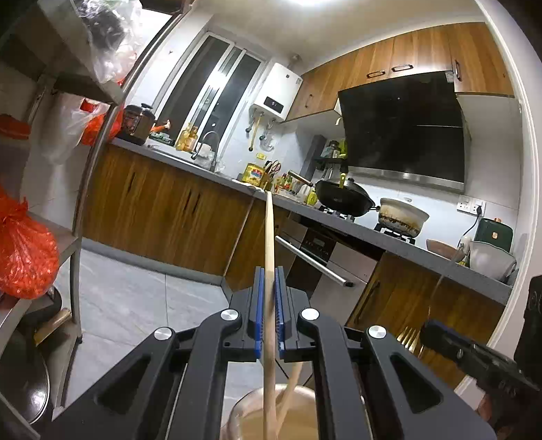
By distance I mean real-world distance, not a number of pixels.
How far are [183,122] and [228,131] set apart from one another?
17.92 inches

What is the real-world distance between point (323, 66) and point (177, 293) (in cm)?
224.9

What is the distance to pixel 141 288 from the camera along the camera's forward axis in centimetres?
107.2

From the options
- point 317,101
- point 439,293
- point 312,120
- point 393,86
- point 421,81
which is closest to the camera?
point 439,293

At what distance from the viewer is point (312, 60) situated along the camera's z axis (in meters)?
1.79

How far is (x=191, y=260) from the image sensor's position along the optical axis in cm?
142.4

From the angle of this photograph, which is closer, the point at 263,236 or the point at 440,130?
the point at 440,130

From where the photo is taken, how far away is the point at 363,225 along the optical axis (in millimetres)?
1298

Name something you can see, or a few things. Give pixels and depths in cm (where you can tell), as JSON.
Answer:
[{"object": "long wooden chopstick", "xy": [269, 231], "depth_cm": 15.6}, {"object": "clay pot", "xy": [402, 213], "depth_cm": 76.1}, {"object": "beige cup", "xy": [251, 397]}, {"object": "wok", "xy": [343, 198], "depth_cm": 107.3}]

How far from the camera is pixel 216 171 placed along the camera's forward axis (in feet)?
5.85

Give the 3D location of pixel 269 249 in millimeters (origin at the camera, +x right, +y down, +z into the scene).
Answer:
(-1, 20, 143)

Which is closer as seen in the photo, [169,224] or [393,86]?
[393,86]

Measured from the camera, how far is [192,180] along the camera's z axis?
129.6 centimetres

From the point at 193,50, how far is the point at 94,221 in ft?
6.02

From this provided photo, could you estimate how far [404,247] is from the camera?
507mm

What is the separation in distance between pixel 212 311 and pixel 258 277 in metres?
1.28

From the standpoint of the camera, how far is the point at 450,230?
0.81m

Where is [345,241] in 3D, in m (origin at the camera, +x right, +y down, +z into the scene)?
(0.274, 0.077, 0.751)
